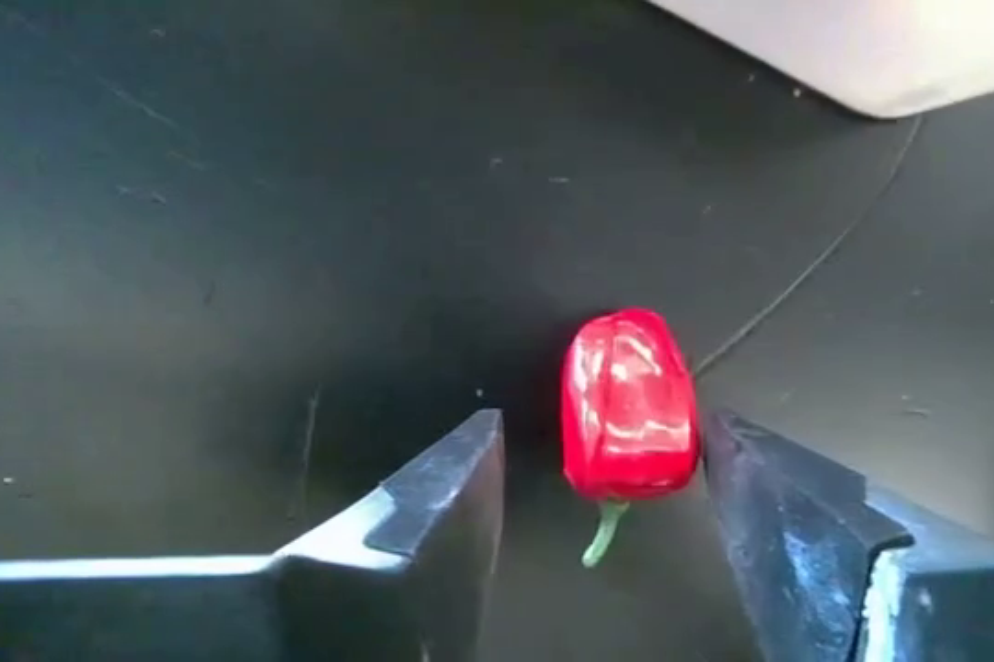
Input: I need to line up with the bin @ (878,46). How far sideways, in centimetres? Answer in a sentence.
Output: Compared with the fingertips, the bin @ (878,46) sits off to the side by 4.9 centimetres right.
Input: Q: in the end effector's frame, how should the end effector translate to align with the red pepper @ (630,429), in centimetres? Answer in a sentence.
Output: For the TCP to aim directly at the red pepper @ (630,429), the required in-plane correction is 0.3 centimetres right and 0.0 centimetres up.
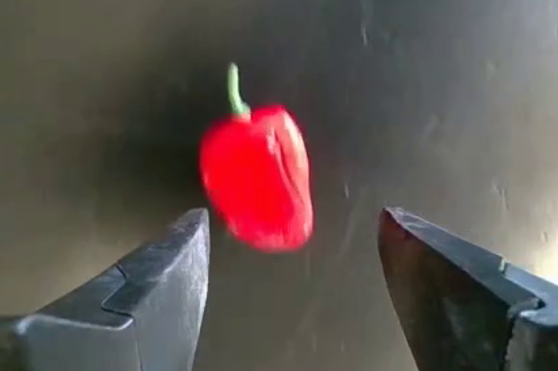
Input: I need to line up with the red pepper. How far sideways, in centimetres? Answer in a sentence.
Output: Compared with the fingertips, the red pepper sits off to the side by 1.1 centimetres left.
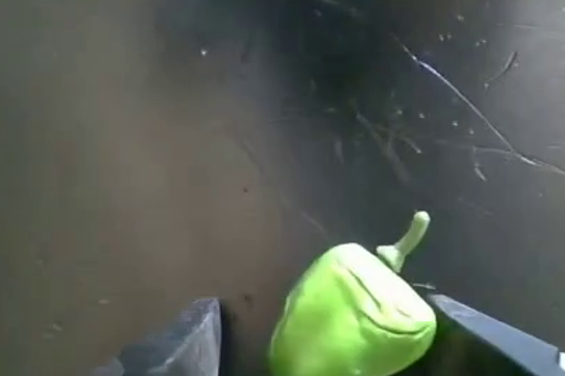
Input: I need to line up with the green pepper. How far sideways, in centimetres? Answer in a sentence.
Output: Compared with the fingertips, the green pepper sits off to the side by 0.2 centimetres right.
